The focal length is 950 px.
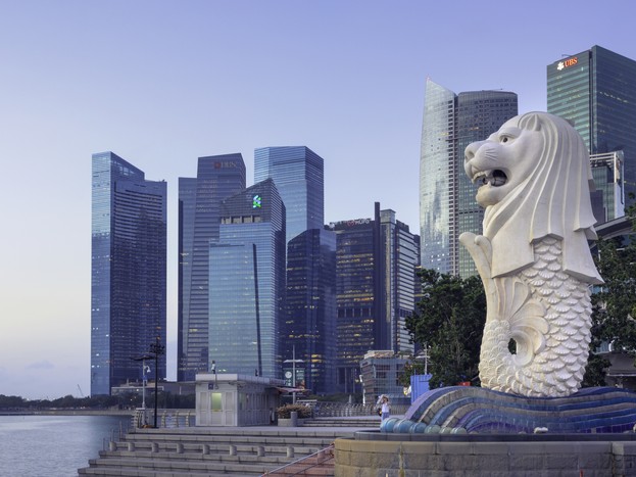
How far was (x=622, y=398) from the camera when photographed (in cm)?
2468

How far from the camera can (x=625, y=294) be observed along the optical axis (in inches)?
1826

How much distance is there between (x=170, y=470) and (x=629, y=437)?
17890 mm

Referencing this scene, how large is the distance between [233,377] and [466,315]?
41.4 ft

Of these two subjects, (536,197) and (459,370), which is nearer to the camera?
(536,197)

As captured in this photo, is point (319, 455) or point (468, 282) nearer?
point (319, 455)

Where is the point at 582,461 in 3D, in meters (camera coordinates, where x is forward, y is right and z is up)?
(20.92, 5.83, -4.91)

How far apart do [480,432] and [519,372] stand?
3.64 m

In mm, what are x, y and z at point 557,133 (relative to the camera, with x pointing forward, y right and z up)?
(26683, 6747, 2957)

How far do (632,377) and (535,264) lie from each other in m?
38.7

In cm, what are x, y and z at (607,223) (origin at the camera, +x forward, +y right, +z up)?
(6635, 2027, 107)

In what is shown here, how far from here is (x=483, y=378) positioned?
2594cm

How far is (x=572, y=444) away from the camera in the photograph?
2095cm

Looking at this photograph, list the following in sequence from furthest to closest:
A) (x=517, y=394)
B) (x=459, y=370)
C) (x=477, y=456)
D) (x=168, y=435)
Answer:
(x=459, y=370) > (x=168, y=435) > (x=517, y=394) > (x=477, y=456)

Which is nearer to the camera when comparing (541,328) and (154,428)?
(541,328)

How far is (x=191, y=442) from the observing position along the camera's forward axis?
123 ft

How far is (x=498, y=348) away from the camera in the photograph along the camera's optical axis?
25852mm

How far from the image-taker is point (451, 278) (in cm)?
5698

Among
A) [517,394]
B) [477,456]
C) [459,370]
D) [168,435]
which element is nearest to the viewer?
[477,456]

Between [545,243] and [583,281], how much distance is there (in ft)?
5.04

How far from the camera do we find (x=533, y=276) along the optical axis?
86.5ft

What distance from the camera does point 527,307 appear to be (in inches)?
1041

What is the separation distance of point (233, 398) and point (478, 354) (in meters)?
12.7
